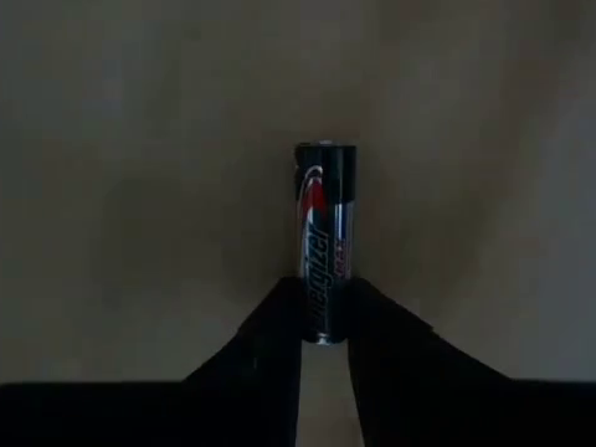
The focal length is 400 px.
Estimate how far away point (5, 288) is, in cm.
10.8
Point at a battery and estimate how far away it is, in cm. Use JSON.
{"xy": [323, 157], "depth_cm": 9.0}
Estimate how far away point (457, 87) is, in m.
0.092
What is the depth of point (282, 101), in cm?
9.4
